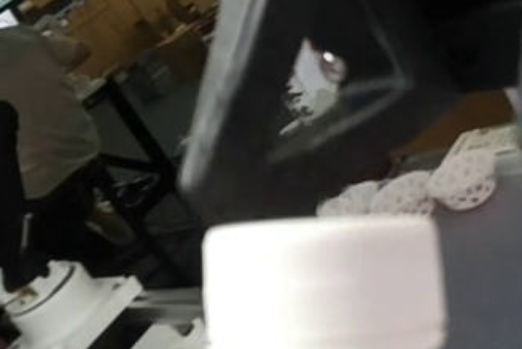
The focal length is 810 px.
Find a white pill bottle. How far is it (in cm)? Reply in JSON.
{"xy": [323, 308], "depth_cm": 7.3}
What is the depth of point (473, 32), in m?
0.163
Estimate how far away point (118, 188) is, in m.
3.040
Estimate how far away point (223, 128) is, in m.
0.112
